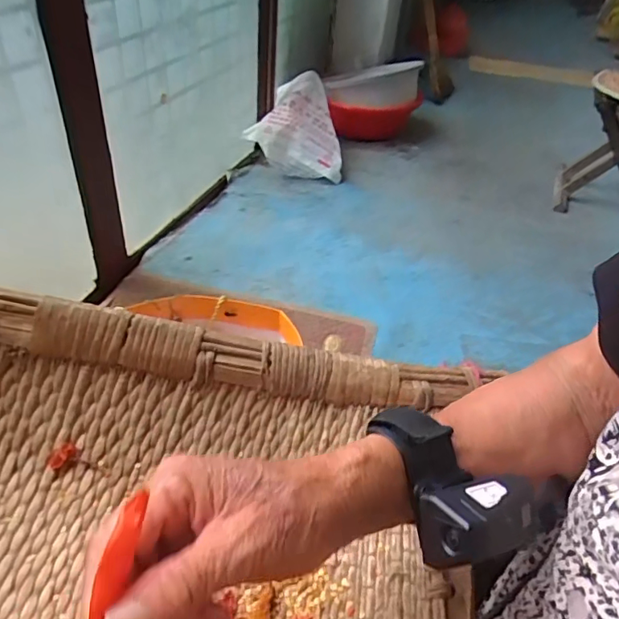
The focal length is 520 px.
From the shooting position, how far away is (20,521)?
13.68 inches

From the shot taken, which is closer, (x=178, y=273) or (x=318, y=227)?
(x=178, y=273)

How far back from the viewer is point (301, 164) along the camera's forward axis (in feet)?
5.126

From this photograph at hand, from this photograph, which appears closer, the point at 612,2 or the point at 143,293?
the point at 143,293

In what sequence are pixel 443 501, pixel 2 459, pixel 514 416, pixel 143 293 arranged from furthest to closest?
pixel 143 293, pixel 2 459, pixel 514 416, pixel 443 501

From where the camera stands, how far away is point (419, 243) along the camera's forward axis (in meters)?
1.359

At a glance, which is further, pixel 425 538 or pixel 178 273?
pixel 178 273

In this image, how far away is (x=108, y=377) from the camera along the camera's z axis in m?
0.390

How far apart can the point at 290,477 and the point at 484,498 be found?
95mm

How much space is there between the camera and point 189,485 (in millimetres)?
222

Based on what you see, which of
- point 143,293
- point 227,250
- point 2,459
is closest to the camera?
point 2,459

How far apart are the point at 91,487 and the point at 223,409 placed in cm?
10.5

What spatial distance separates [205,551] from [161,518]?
0.024 m

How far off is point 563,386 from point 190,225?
4.126 ft

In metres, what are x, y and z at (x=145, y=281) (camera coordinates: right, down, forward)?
(-0.386, -0.065, 1.225)

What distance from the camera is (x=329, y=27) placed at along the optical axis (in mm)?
1306

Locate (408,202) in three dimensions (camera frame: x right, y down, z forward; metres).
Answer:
(0.284, -0.304, 1.491)

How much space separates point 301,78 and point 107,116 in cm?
52.1

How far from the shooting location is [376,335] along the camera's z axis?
1.066 m

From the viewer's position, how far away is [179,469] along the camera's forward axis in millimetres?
228

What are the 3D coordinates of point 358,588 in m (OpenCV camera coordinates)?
(0.031, 0.172, 0.323)

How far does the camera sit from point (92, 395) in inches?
15.23

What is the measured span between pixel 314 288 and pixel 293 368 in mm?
808
